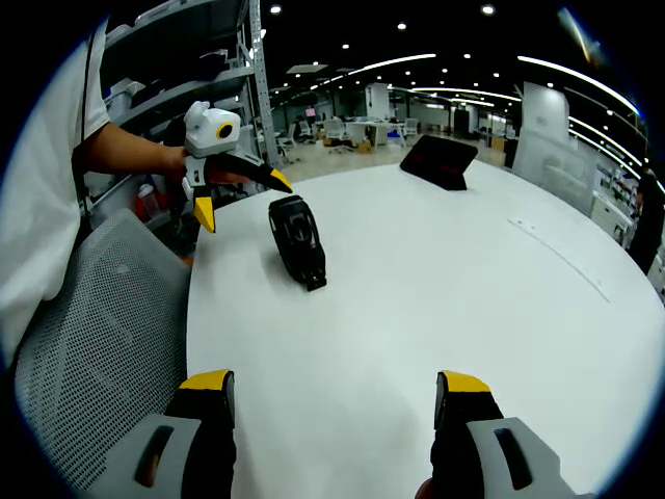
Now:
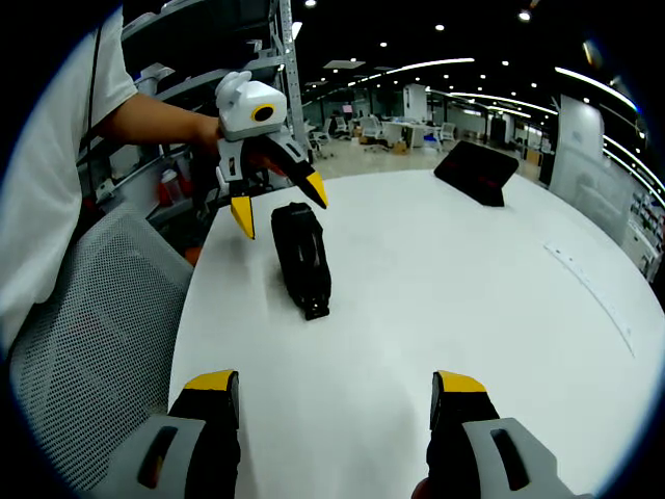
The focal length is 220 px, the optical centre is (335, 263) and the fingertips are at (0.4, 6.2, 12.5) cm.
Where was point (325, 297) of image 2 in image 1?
[322, 271]
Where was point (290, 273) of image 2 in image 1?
[290, 254]
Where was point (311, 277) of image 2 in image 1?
[308, 254]
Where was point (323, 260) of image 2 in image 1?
[317, 239]
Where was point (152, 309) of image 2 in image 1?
[155, 310]
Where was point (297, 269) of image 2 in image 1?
[296, 249]
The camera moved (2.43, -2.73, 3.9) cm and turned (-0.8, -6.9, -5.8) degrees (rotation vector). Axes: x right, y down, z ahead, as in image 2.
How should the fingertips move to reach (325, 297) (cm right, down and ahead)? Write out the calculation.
Match in image 1: (322, 271)
Lens distortion: small
With the camera's turn undone = (322, 271) rotated by (0.8, 6.9, 5.8) degrees = (348, 268)
Parallax in y = 268 - 297 = -29 px
Pixels from centre = 268 - 263 = 5 px
Depth = (focal length × move down - pixels from centre × move ahead) / parallax = (220 × (-2.73) - 5 × 3.9) / (-29) = (-600.6 - 19.5) / (-29) = -620.1 / (-29) = 21.4 cm
Right of the camera = (x - centre x) × depth / focal length = (325 - 335) × 21.4 / 220 = -1.0 cm
Down from the camera = (y - centre y) × depth / focal length = (297 - 263) × 21.4 / 220 = 3.3 cm
From the fingertips = (right, down, depth) - fingertips = (-1.0, 3.3, 21.4) - (0.4, 6.2, 12.5) = (-1.4, -2.9, 8.9) cm
Would closing now pinch that exact spot? no
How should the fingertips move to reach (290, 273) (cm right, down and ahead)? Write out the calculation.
Match in image 1: (290, 254)
Lens distortion: small
With the camera's turn undone = (290, 254) rotated by (0.8, 6.9, 5.8) degrees = (318, 248)
Parallax in x = 318 - 290 = 28 px
Pixels from centre = 318 - 335 = -17 px
Depth = (focal length × move right - pixels from centre × move ahead) / parallax = (220 × 2.43 - (-17) × 3.9) / 28 = (534.6 - (-66.3)) / 28 = 600.9 / 28 = 21.5 cm
Right of the camera ≈ -4.5 cm
Down from the camera ≈ 1.1 cm
From the fingertips = (right, down, depth) - fingertips = (-4.5, 1.1, 21.5) - (0.4, 6.2, 12.5) = (-4.9, -5.1, 9.0) cm
Would closing now pinch that exact spot? no
